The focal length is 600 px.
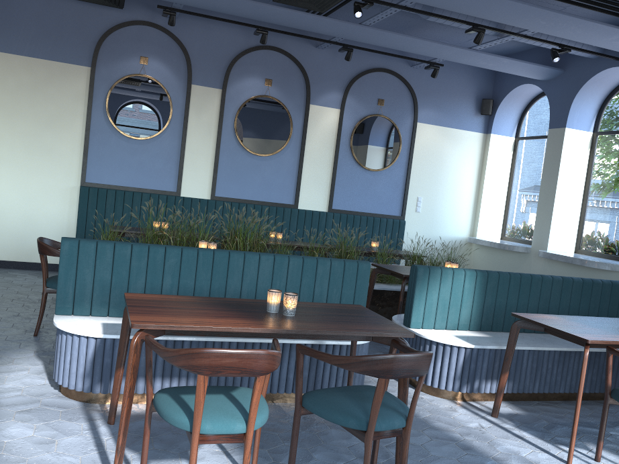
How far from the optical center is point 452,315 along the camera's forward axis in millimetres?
4811

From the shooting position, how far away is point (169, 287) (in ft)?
13.2

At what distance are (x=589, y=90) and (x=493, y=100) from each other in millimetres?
1759

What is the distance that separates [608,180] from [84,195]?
6903mm

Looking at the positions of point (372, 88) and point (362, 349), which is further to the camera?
point (372, 88)

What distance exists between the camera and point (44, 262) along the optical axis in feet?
15.6

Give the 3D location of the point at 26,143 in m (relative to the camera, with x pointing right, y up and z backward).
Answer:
(-3.58, 1.12, -7.46)

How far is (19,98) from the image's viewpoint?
7378 millimetres

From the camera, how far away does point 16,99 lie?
7.37 m

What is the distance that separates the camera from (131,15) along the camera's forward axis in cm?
773

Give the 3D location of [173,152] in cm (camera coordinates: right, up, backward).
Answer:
(-185, 109, -809)

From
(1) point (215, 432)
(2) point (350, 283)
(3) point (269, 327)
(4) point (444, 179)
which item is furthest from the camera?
(4) point (444, 179)

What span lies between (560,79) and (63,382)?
24.5 ft

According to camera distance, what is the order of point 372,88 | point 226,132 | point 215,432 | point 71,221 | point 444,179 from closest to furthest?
point 215,432 → point 71,221 → point 226,132 → point 372,88 → point 444,179

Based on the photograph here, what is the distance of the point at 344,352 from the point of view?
4059 millimetres

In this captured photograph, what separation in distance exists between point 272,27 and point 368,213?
3055 millimetres

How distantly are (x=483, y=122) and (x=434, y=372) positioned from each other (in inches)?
245

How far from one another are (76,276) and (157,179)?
4391 mm

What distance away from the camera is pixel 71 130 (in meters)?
7.62

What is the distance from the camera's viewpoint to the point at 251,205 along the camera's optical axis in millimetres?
8460

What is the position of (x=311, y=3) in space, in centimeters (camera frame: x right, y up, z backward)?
(2, 248, -648)

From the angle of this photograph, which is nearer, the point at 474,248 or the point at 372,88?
the point at 372,88

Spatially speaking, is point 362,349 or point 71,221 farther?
point 71,221
